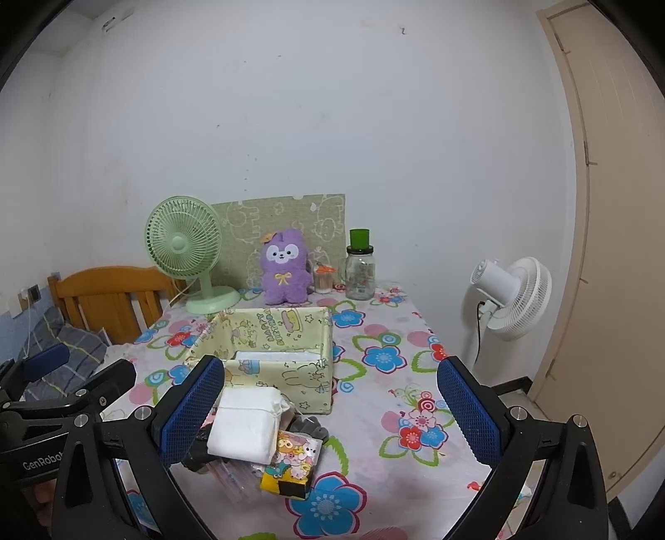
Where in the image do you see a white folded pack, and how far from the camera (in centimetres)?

(247,420), 22.9 cm

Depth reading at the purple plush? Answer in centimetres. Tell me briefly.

It's roughly 68.2 cm from the lens.

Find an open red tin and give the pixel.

There isn't an open red tin in this view.

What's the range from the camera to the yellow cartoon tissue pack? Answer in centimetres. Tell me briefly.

Somewhere near 21.5 cm.

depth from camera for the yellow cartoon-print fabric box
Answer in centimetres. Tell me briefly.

29.2 cm from the camera.

